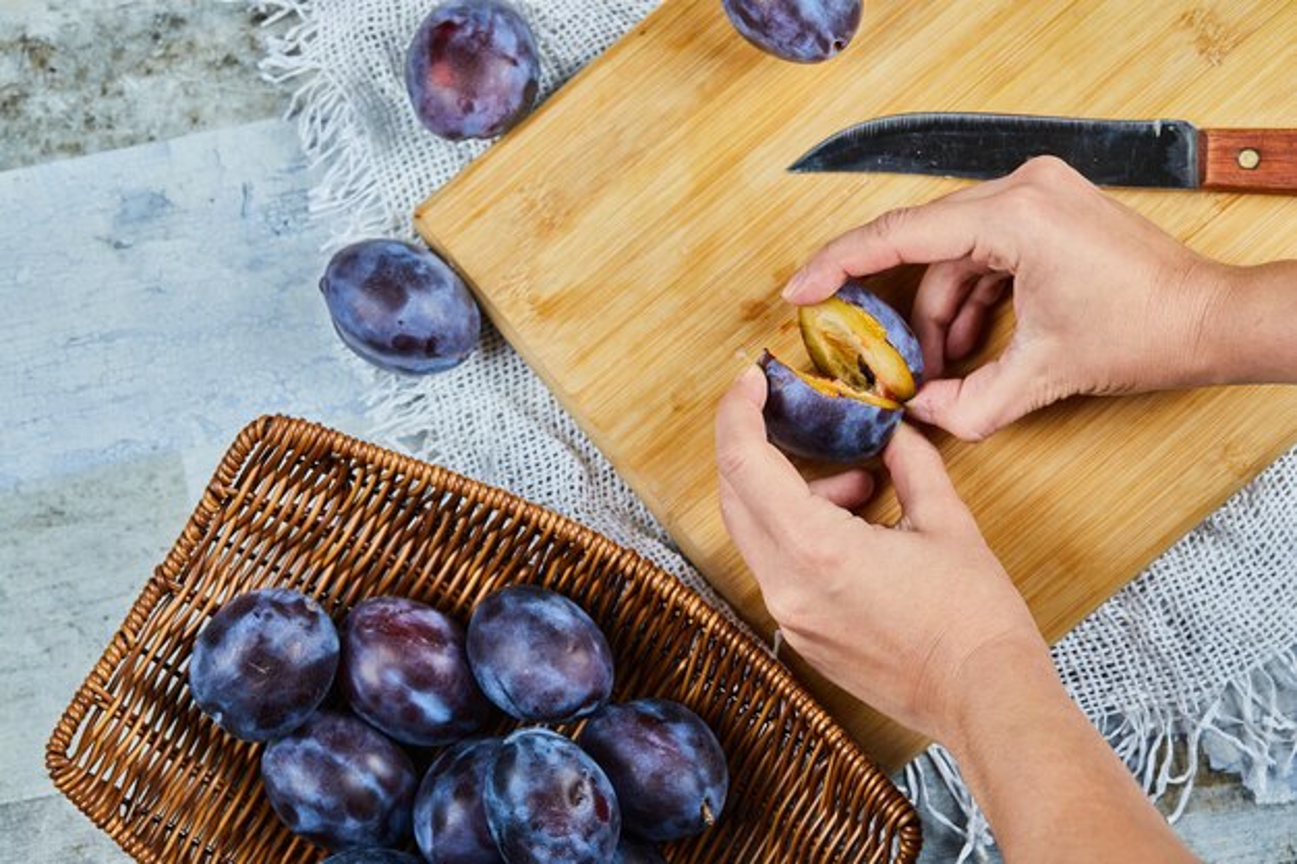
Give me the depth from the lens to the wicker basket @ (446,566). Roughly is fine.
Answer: Around 0.71 meters.
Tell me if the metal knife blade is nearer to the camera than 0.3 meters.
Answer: No
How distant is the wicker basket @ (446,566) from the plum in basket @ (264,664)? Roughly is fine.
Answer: My estimate is 0.07 meters.
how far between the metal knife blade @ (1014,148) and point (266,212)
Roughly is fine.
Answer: Somewhere around 0.28 meters.
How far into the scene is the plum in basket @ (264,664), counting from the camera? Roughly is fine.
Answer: The plum in basket @ (264,664) sits about 0.67 meters away.
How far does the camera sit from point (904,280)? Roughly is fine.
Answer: About 0.73 meters from the camera.
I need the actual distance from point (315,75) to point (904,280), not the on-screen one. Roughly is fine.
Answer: About 0.24 meters apart.
